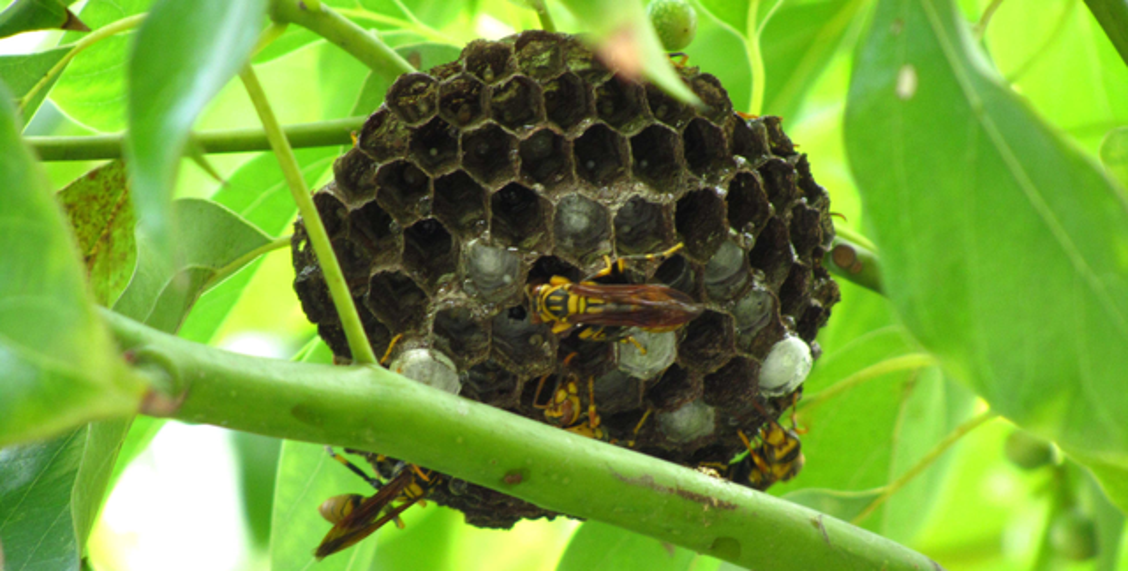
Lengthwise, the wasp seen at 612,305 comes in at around 2 cm.
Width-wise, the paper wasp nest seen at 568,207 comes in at 6 cm.
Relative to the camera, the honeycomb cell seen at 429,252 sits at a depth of 18 cm.
